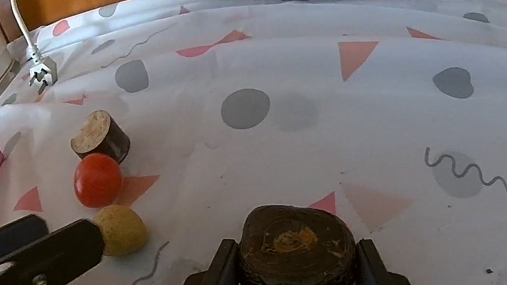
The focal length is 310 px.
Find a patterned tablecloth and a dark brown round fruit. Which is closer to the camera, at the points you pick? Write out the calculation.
Patterned tablecloth: pixel (479, 123), depth ≈ 17.0 cm
Dark brown round fruit: pixel (298, 257), depth ≈ 10.2 cm
Comparison: 10.2 < 17.0
Closer: dark brown round fruit
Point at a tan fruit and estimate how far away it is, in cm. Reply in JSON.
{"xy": [121, 223], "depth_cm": 12.3}
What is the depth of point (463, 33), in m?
0.231
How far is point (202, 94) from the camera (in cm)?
19.8
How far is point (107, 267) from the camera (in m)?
0.126
